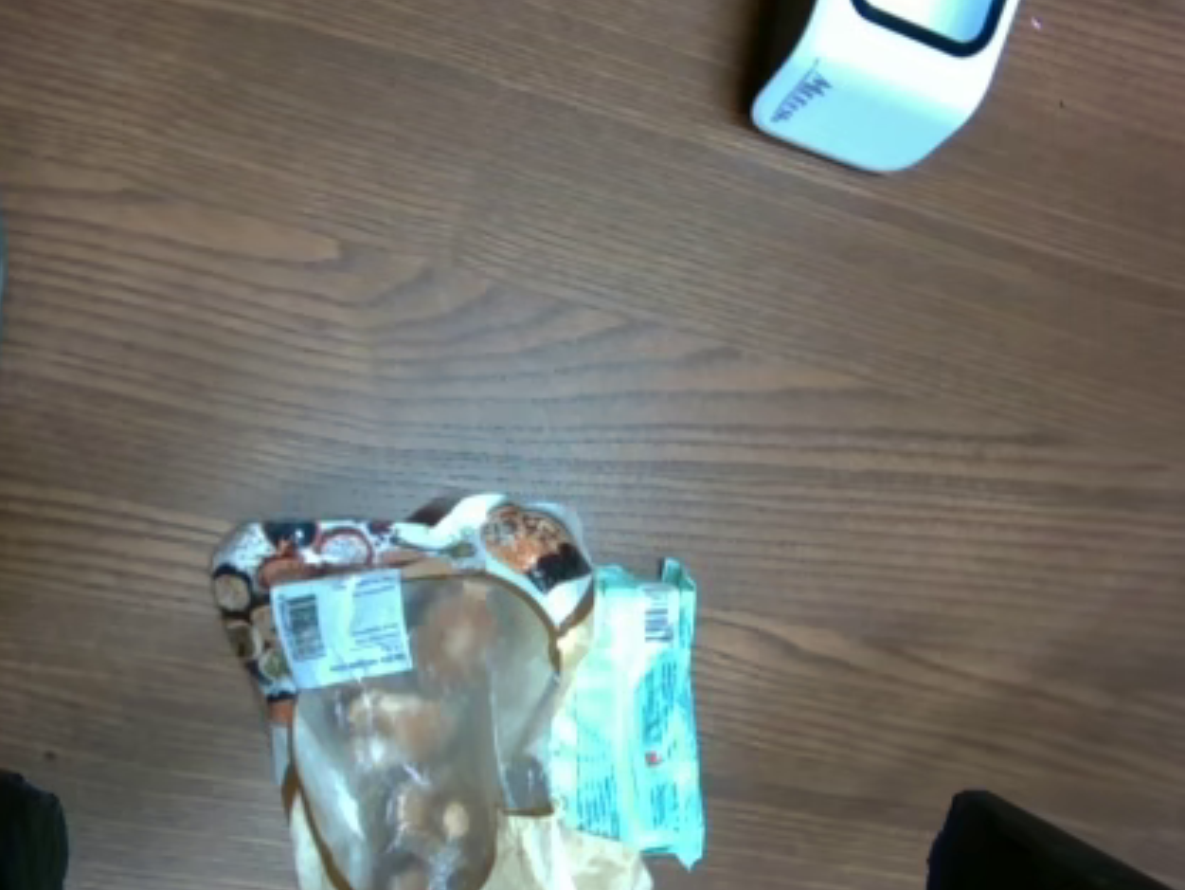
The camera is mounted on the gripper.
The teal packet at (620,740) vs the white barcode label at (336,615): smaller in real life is the white barcode label.
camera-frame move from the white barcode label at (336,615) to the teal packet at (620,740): 10.9 centimeters to the right, 5.5 centimeters down and 3.3 centimeters forward
